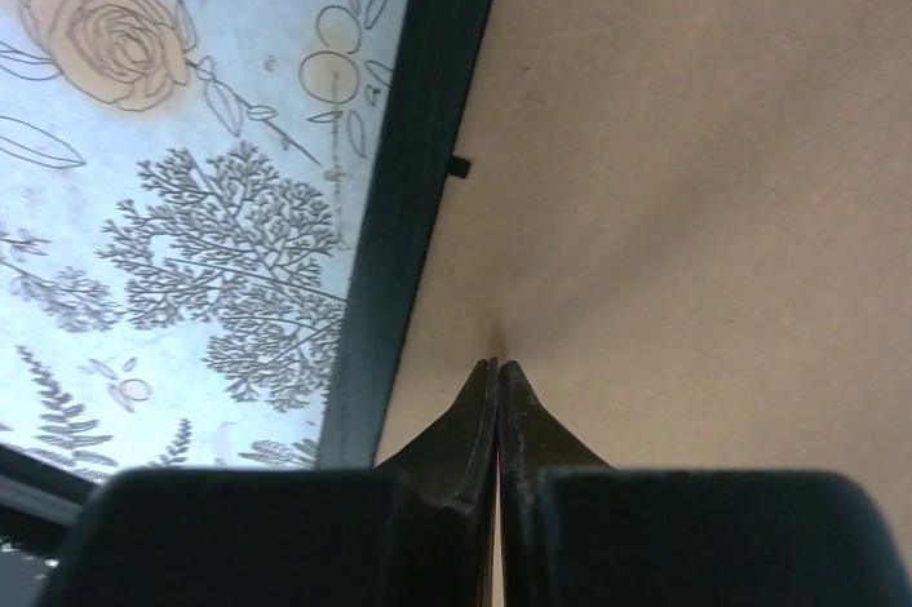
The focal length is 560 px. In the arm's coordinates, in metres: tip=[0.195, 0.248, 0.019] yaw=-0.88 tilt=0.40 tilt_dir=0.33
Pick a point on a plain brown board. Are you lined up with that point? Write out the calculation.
Plain brown board: at (736, 242)
Spot straight below the gripper: (493, 353)
Offset right in the image ≈ 0.067 m
Offset up in the image ≈ 0.029 m
Image right, in the arm's axes = (cos(yaw), sin(yaw)) = (cos(-0.88), sin(-0.88)) = (0.637, -0.771)
Image up, in the arm's axes = (-sin(yaw), cos(yaw)) = (0.771, 0.637)
Move = offset right × image right + offset up × image up = 0.067 × (0.637, -0.771) + 0.029 × (0.771, 0.637) = (0.065, -0.033) m
New position = tip + move = (0.195, 0.248) + (0.065, -0.033) = (0.260, 0.215) m
Length of the move = √(0.065² + (-0.033)²) = 0.073 m
Lined up (within 0.02 m)? 0.073 ≥ 0.02, so no
